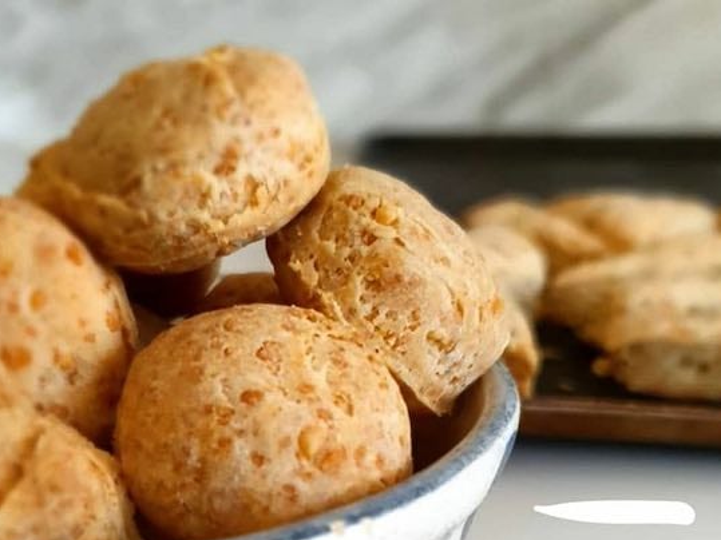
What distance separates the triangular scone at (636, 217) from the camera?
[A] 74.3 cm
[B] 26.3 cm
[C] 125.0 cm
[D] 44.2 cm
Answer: [A] 74.3 cm
